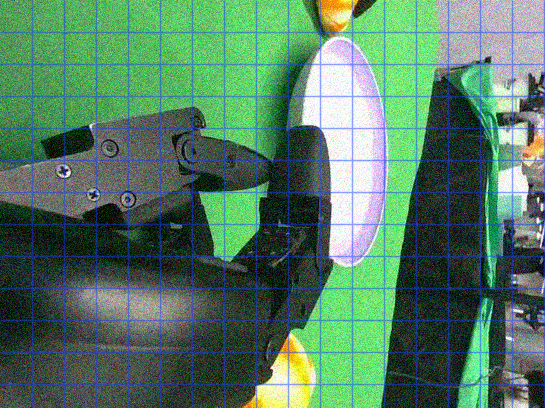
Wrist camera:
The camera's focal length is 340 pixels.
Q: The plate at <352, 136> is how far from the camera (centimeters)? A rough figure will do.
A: 33
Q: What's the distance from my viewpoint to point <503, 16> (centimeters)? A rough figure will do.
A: 135
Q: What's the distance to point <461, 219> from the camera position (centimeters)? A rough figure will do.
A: 80
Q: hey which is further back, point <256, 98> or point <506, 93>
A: point <506, 93>
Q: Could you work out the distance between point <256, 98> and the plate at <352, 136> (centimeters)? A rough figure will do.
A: 13
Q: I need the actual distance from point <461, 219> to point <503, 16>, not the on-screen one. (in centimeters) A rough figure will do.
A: 110
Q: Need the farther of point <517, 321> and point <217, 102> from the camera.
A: point <517, 321>
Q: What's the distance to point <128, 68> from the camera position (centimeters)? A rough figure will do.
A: 16
